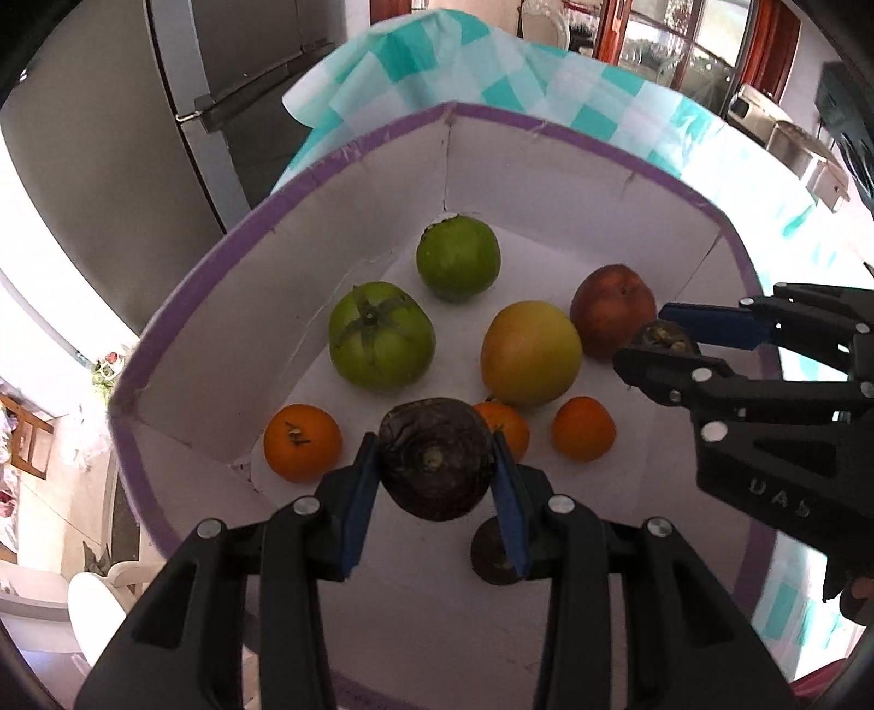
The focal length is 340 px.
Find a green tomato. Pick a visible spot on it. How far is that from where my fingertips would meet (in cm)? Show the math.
Where the fingertips would meet: at (435, 448), depth ≈ 13.1 cm
Green tomato: at (381, 336), depth ≈ 16.9 cm
Ahead = object depth − fingertip depth = 16.9 − 13.1 = 3.8 cm
Right of the fingertips ≈ -2.8 cm
Down from the fingertips ≈ -4.7 cm
Distance = √(ahead² + right² + down²) = √(3.8² + (-2.8)² + (-4.7)²) = 6.7 cm
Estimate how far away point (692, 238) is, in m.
0.20
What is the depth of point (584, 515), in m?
0.07
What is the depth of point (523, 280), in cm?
26.3
